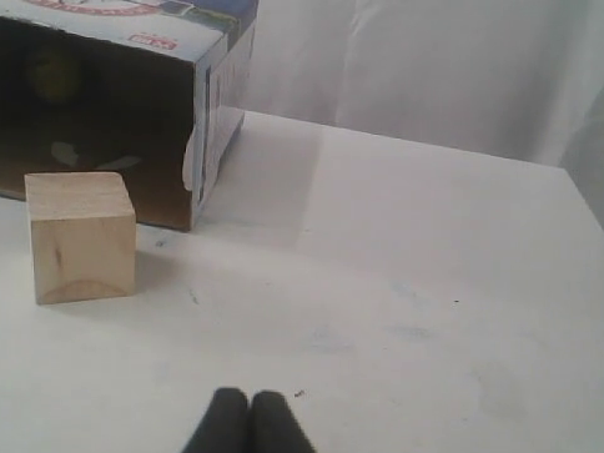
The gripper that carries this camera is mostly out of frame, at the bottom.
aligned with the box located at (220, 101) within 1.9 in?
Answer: yes
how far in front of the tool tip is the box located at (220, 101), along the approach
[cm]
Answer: around 41.3 cm
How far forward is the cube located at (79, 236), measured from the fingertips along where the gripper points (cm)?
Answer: around 24.9 cm
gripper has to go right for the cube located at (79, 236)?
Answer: no
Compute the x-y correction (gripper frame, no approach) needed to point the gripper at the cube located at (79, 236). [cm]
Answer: left: 9.7 cm / down: 3.5 cm
